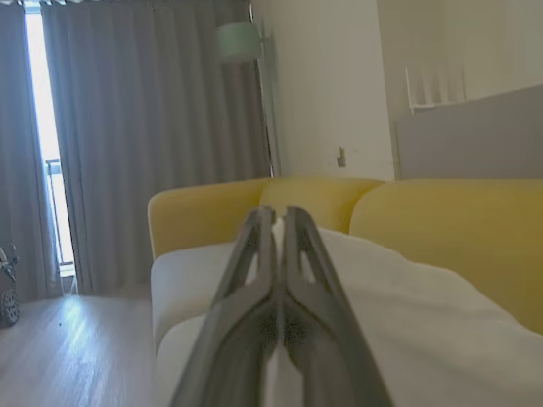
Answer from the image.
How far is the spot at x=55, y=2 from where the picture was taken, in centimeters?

328.1 cm

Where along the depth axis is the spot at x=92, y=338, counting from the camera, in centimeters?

242.9 cm

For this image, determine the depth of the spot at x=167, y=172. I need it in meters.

3.517 m

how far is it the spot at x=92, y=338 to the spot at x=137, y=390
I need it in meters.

0.748 m

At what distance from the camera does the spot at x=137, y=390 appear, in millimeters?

1799 mm

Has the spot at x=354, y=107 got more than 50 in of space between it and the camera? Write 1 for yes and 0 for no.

1

